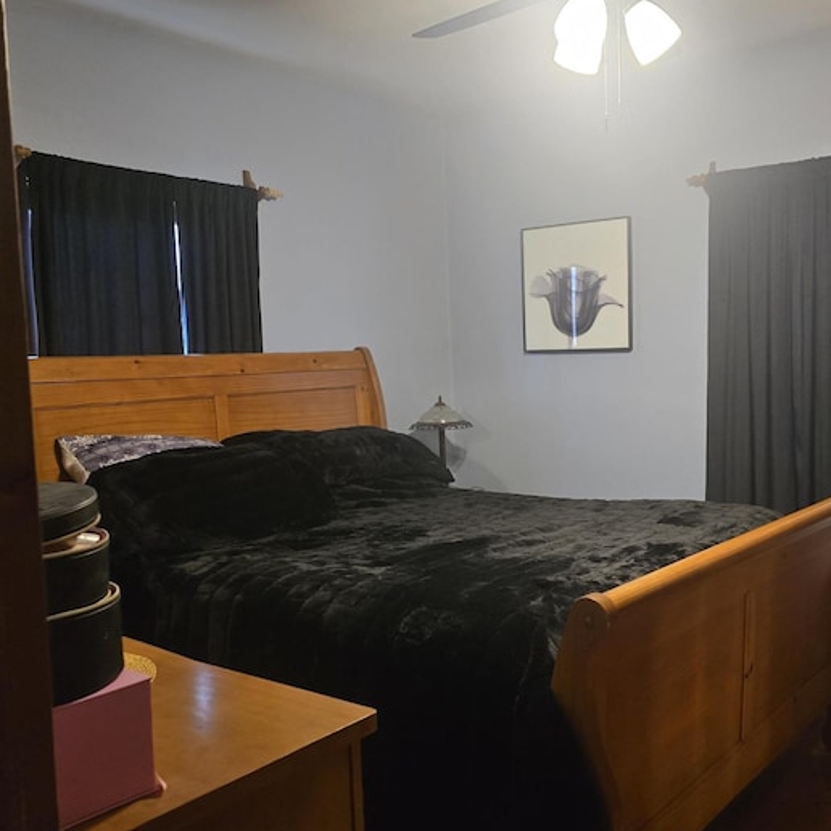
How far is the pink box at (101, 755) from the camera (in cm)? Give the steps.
Edges: (143, 657), (64, 830)
Real size ≈ 18.4 cm
Size in pixels = √((143 − 64)² + (830 − 657)²) = 190 px
Focal length ≈ 900 px
Distance from the camera = focal length × real size / size in pixels = 900 × 18.4 / 190 = 87.2 cm
